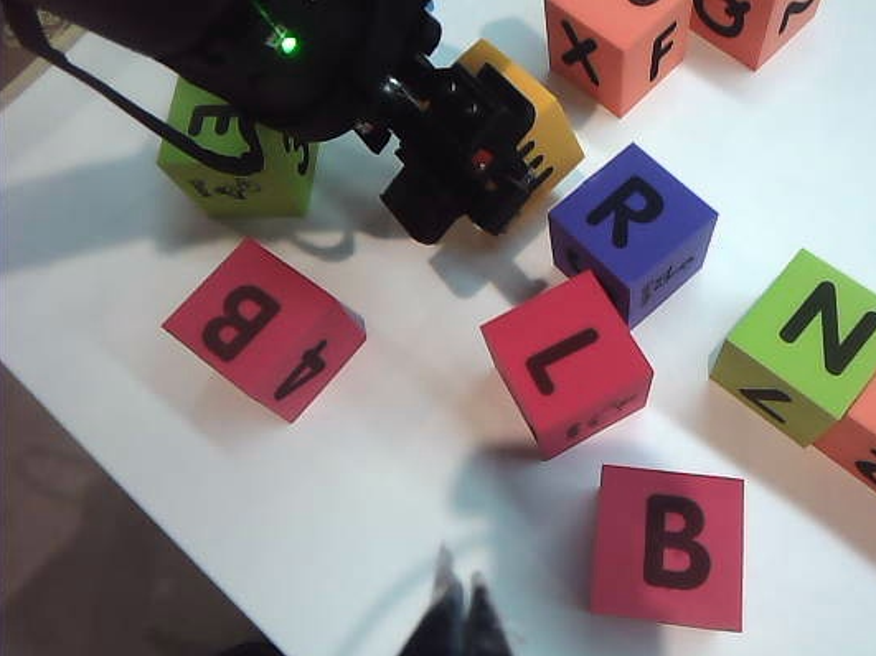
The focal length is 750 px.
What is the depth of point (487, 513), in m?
0.319
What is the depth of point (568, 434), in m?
0.300
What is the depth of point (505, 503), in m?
0.320
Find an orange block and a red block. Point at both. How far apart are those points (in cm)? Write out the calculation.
Orange block: at (617, 14), depth ~ 34.9 cm
Red block: at (569, 363), depth ~ 28.9 cm
Gap across the image ~ 16.0 cm
Depth gap = 34.9 - 28.9 = 6.0 cm
Distance = sqrt(gap across the image**2 + depth gap**2) = sqrt(16.0**2 + 6.0**2) = 17.1 cm
